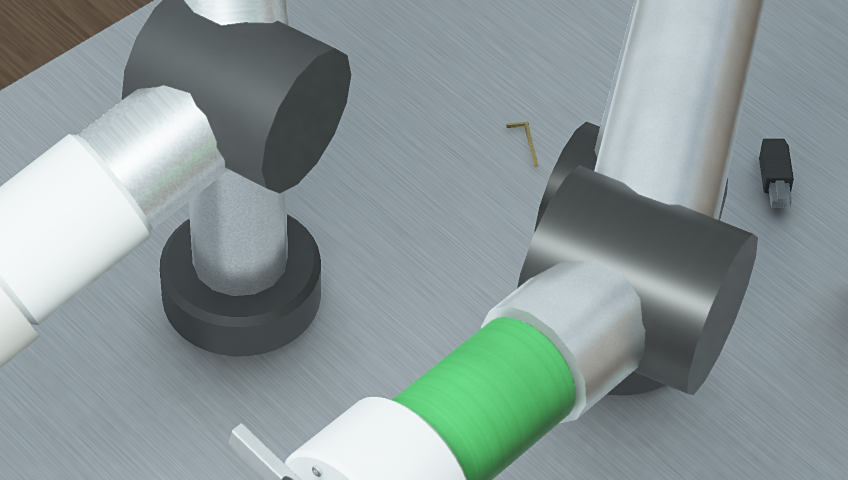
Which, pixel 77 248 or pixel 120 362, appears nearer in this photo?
pixel 77 248

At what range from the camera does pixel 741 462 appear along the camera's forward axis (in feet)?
4.497

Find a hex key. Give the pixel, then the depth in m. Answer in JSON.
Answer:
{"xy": [528, 138], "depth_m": 1.523}

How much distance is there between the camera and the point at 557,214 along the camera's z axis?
1.048m

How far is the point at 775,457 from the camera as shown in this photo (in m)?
1.374

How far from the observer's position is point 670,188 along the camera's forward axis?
1063 mm

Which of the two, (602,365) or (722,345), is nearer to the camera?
(602,365)

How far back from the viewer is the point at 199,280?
1.399m

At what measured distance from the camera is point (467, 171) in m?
1.506

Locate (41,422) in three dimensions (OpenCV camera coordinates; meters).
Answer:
(-0.214, 0.102, 1.375)

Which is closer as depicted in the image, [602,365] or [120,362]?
[602,365]

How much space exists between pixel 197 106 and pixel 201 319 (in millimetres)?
327

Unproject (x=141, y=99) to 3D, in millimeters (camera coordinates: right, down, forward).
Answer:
(-125, -62, 1083)

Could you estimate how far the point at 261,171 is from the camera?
1.076m

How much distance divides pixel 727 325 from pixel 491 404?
145 mm

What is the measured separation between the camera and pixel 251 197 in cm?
133.1

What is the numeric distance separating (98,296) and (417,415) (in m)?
0.505
